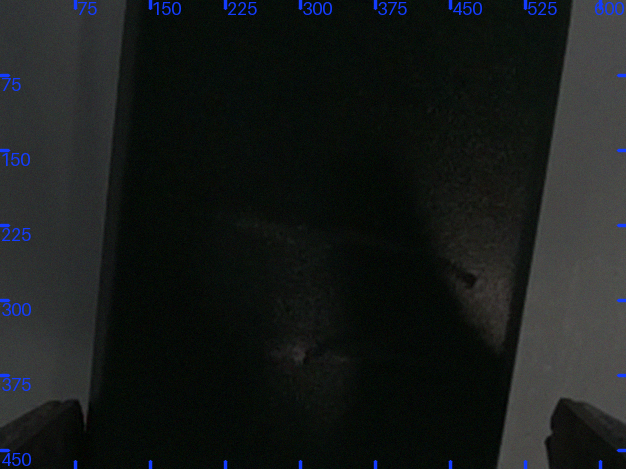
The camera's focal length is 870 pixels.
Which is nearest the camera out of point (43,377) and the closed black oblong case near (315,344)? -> the closed black oblong case near (315,344)
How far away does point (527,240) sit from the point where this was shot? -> 14.6 cm
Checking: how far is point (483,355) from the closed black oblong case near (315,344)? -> 2.9 cm
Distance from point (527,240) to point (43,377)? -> 9.5 cm
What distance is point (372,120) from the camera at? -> 14.1 cm
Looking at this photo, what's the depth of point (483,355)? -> 14.5 cm
